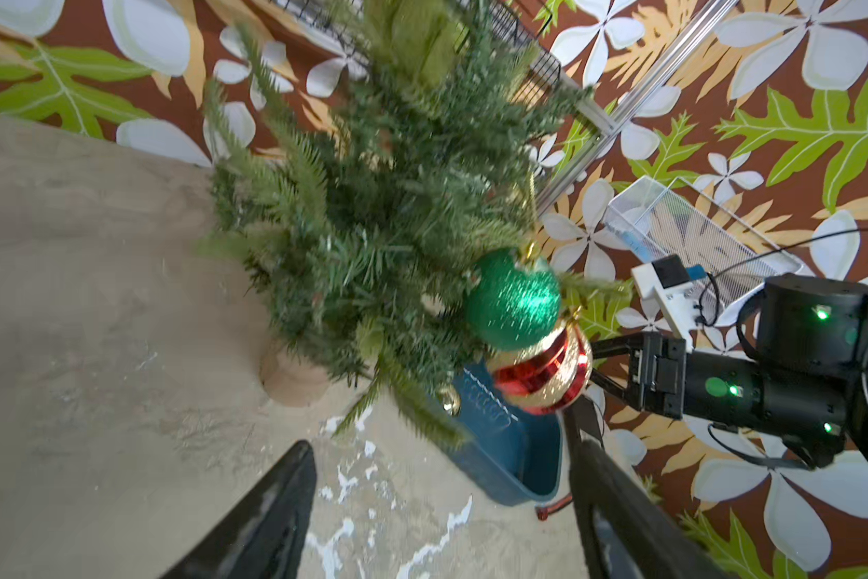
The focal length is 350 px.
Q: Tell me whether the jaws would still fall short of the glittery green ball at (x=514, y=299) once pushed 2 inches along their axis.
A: yes
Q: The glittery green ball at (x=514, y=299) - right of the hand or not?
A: yes
